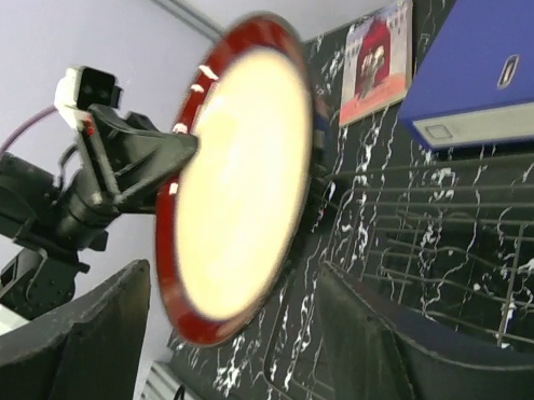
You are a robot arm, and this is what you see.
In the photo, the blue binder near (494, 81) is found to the right of the gripper.
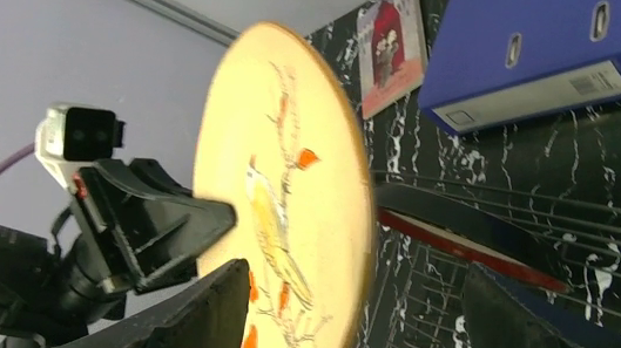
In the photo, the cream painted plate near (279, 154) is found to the left of the gripper.
